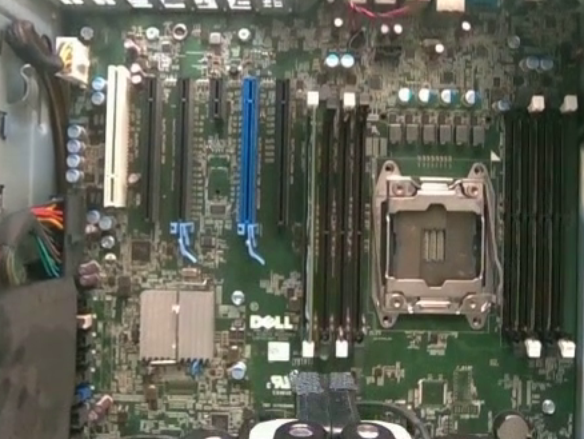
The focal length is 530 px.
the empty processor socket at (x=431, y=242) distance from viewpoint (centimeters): 32.7
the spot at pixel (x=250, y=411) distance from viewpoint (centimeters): 33.2
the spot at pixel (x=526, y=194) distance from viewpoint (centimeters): 32.6
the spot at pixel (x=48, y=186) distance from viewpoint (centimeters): 32.1
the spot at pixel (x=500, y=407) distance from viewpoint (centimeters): 33.1
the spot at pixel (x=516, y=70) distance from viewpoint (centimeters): 32.6
